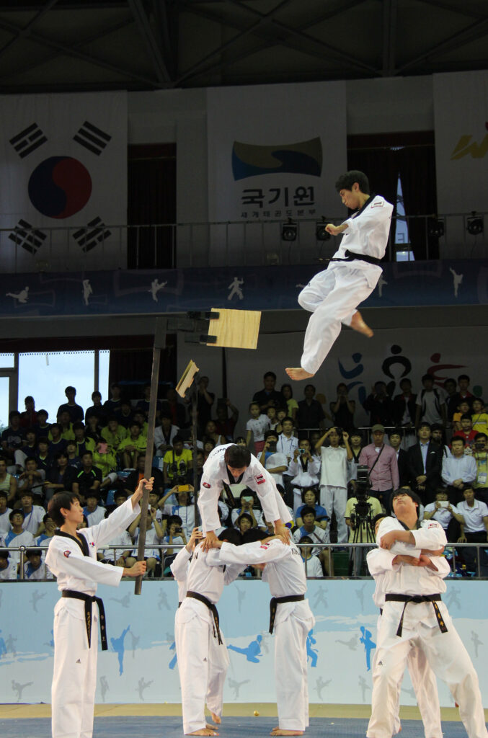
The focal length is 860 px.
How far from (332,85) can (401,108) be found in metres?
1.44

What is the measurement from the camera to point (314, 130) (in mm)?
15750

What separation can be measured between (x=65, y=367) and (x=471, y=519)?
30.3 feet

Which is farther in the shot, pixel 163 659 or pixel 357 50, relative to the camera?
pixel 357 50

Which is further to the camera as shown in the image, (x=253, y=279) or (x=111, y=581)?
(x=253, y=279)

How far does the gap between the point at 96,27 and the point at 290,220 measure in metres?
6.15

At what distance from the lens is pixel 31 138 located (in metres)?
16.2

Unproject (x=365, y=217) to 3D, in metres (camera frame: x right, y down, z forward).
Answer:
(0.78, -0.97, 5.51)

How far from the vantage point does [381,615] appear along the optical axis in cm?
619

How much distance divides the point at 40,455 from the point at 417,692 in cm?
816

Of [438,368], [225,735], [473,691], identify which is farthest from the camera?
[438,368]

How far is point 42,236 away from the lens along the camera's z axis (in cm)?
1591

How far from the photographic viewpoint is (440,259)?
1455 cm

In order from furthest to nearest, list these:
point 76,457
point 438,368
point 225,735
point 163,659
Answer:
point 438,368
point 76,457
point 163,659
point 225,735

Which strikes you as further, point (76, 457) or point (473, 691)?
point (76, 457)

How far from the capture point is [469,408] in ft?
42.9

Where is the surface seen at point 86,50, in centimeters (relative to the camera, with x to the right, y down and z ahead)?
(-315, -640, 1728)

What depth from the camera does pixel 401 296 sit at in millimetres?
13977

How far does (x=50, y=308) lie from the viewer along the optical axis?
1436cm

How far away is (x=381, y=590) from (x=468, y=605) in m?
3.02

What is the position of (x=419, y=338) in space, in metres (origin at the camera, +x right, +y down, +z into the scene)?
(3.23, -0.56, 15.82)

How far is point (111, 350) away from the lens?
1694cm

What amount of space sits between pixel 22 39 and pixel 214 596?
14.0m
